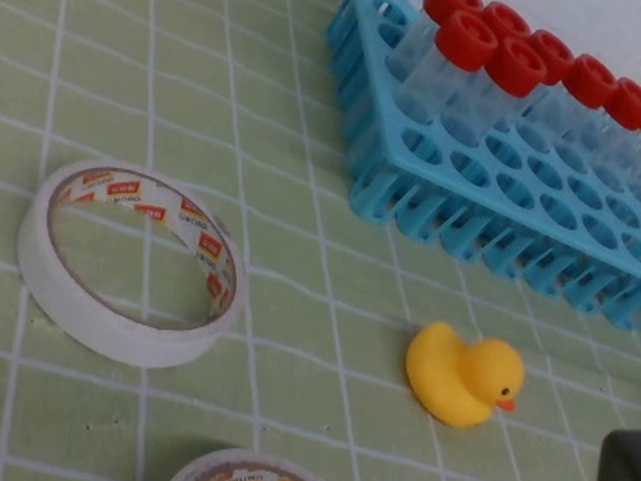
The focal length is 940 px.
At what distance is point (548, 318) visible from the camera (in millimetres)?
609

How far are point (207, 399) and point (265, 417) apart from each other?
0.028 m

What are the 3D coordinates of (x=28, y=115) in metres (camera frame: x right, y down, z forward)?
(-0.136, -0.058, 0.444)

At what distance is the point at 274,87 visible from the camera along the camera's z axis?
0.598 meters

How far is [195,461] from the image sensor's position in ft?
1.126

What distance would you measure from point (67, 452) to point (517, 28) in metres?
0.365

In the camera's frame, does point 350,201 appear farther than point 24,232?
Yes

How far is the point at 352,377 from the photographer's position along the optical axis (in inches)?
17.91

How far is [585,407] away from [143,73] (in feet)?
1.053

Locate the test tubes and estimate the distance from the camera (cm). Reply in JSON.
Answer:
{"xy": [518, 66], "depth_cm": 52.4}

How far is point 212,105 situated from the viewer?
54.3cm

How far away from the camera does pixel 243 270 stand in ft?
1.424

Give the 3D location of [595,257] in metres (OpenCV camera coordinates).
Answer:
(0.166, 0.010, 0.574)

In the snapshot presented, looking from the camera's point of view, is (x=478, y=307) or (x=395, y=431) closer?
(x=395, y=431)

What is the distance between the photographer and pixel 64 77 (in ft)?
1.573

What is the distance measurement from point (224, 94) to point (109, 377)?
0.237 meters

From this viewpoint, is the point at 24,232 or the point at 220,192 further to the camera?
the point at 220,192

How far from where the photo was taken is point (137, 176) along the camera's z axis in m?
0.431
